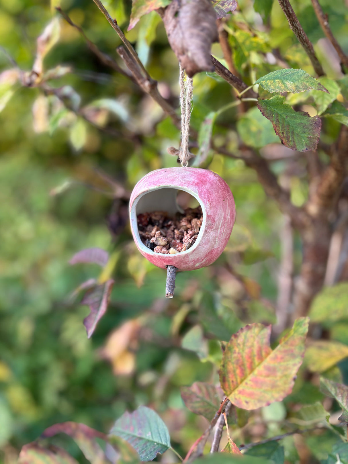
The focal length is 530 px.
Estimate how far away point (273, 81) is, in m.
0.38
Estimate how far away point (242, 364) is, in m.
0.41
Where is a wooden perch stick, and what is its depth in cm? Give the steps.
Position in the image: (170, 281)
Edge pixels: (169, 297), (171, 266)
Span in pixels = √((171 − 169)² + (297 − 266)²) = 31 px
True span ≈ 2.3 cm
Depth = focal length × true span ÷ span in pixels = 530 × 2.3 ÷ 31 = 39.3 cm
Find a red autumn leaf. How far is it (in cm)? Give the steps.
Position in the image: (261, 364)
Edge pixels: (227, 396), (308, 321)
Span in pixels = √((308 − 227)² + (396 − 321)²) = 110 px
True span ≈ 8.3 cm
Depth = focal length × true span ÷ span in pixels = 530 × 8.3 ÷ 110 = 40.0 cm
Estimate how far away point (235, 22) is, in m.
0.47
